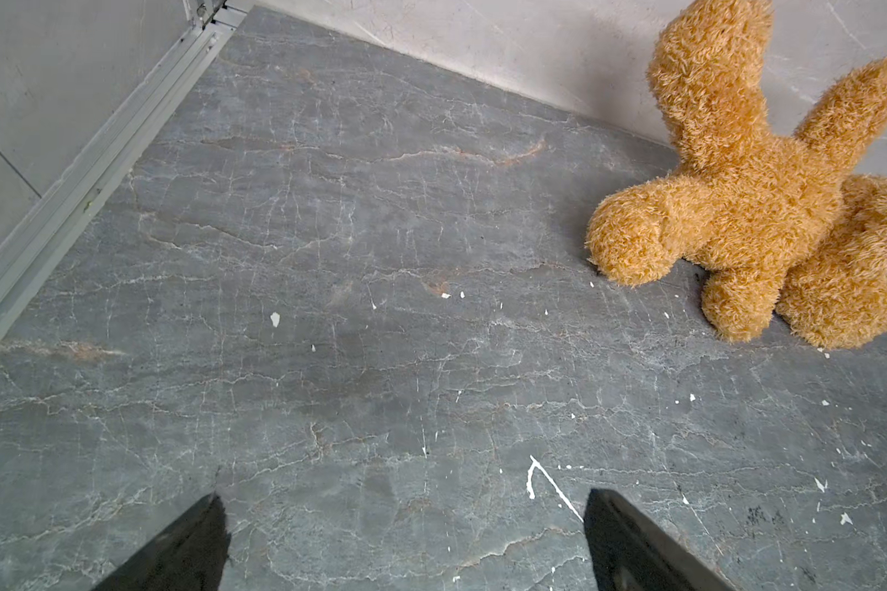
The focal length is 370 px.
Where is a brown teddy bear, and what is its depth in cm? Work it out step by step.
Pixel: (743, 209)
Edges: (666, 122), (839, 212)
Span in pixels = sqrt((839 - 666)**2 + (212 - 122)**2) = 195 px
Real span ~ 15.0 cm
Depth = focal length * real span / span in pixels = 370 * 15.0 / 195 = 28.5 cm
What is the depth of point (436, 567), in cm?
21.4
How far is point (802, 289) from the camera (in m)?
0.315
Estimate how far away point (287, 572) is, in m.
0.201
